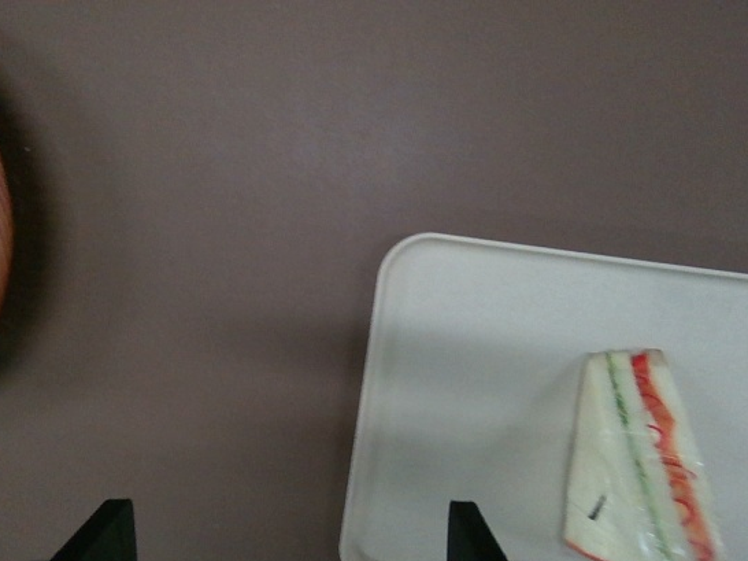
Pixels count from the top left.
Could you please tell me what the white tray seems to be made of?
Probably plastic
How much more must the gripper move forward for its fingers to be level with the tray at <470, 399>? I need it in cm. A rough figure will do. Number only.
21
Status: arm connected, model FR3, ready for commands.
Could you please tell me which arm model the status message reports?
FR3
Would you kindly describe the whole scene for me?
A white tray with rounded corners sits on a plain brownish-grey surface, with a wrapped sandwich-like wedge on it at the lower right. Part of a reddish-brown object shows at the left edge beside a dark shadow. Two dark gripper tips are visible along the bottom.
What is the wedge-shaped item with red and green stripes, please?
It looks like a sandwich wedge, real or toy, in clear wrapping.
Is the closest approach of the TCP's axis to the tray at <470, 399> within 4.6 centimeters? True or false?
False
